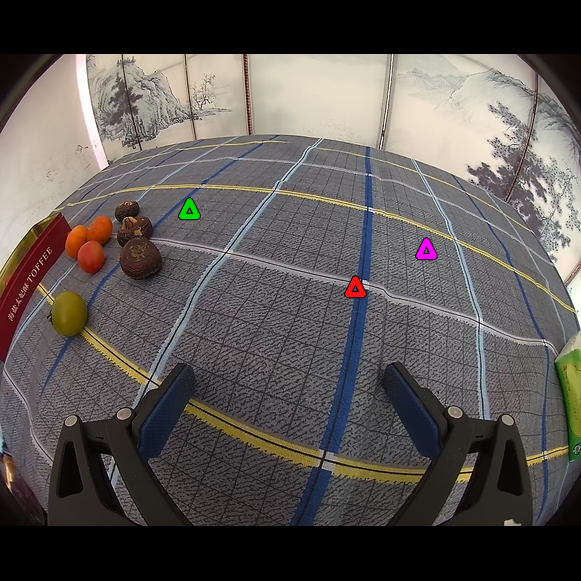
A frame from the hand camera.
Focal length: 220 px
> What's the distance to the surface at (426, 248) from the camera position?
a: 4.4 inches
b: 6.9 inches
b
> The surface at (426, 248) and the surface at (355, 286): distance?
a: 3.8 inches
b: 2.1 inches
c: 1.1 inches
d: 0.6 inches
a
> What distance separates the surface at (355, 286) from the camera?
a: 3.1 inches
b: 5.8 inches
b
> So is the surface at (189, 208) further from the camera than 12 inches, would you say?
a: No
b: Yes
a
